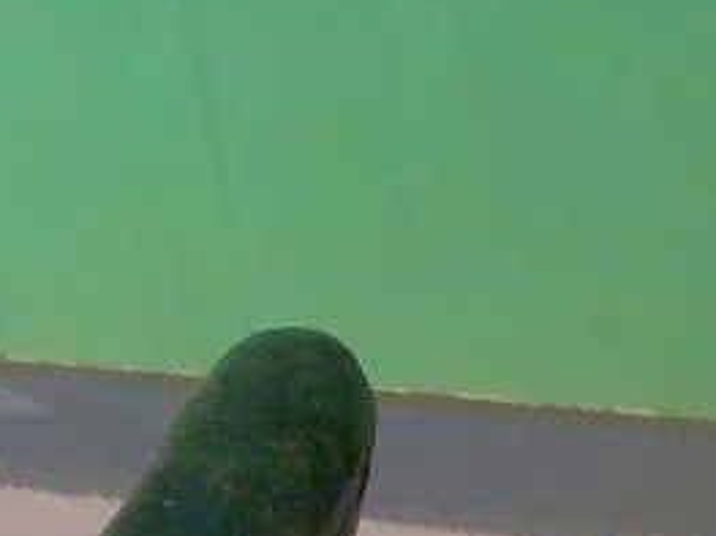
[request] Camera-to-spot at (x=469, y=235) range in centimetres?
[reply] 24.8
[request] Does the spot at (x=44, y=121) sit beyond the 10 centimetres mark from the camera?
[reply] Yes.
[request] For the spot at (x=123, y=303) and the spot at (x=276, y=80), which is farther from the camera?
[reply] spot at (x=123, y=303)
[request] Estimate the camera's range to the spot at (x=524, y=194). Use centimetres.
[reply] 23.8
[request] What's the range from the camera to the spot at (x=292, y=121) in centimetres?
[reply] 24.5
